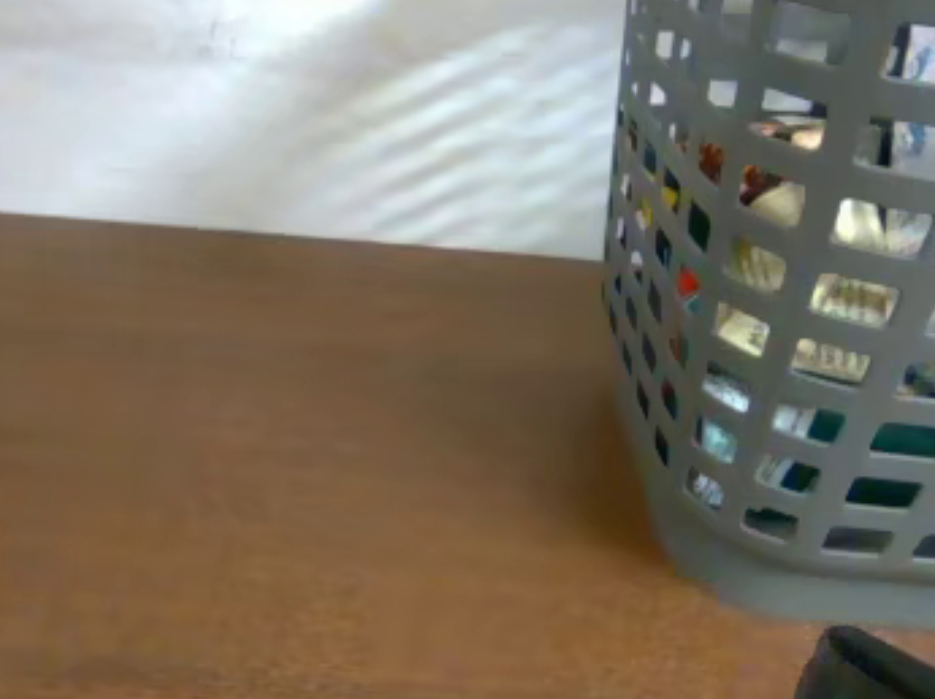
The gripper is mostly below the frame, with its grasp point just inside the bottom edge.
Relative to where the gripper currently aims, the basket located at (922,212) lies 143mm right and 10mm up.
